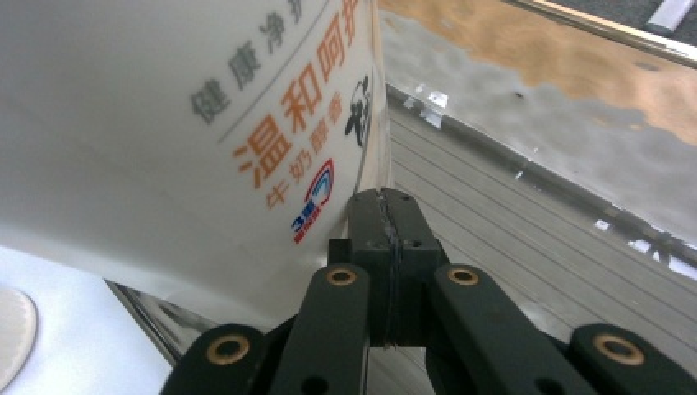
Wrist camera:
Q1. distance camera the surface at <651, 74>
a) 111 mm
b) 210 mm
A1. a

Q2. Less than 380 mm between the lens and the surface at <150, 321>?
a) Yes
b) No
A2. a

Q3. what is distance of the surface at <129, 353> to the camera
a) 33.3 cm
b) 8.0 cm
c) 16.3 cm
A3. c

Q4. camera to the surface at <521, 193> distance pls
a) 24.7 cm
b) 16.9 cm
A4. b

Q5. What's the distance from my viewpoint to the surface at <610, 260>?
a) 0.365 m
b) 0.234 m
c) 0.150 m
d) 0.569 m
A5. c

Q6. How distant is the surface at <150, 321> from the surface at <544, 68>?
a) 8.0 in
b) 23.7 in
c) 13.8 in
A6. a

